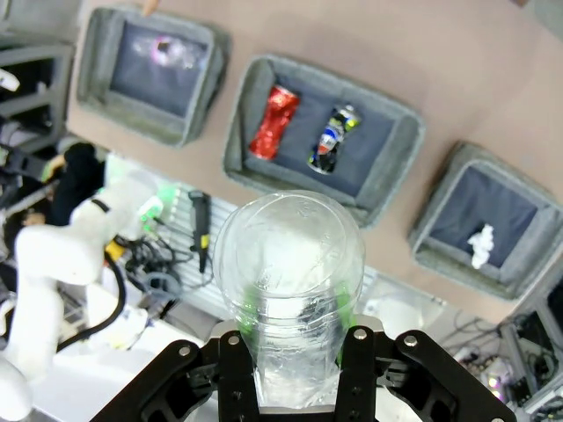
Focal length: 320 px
> What is the Euclidean distance between the spot at (354, 182) and the spot at (508, 91)?
Options: 20.6 cm | 54.7 cm | 33.6 cm | 12.6 cm
33.6 cm
> Please tell me the depth of the spot at (354, 182) as seen from the camera.
Options: 95.0 cm | 157.8 cm | 57.3 cm
57.3 cm
> Does the spot at (302, 331) or the spot at (508, 91) sit farther from the camera?
Options: the spot at (302, 331) | the spot at (508, 91)
the spot at (508, 91)
> closer to camera: the spot at (482, 250) or the spot at (227, 383)?
Options: the spot at (482, 250) | the spot at (227, 383)
the spot at (227, 383)
> At what distance from the camera does the spot at (333, 90) appear?
Options: 50.2 cm | 72.0 cm
50.2 cm
> So how far away from us is the spot at (285, 326) in this picture?
Options: 32.9 cm | 9.9 cm | 18.0 cm
9.9 cm
> How far off is the spot at (333, 90) from the spot at (285, 326)?
Options: 101.3 cm | 48.2 cm
48.2 cm
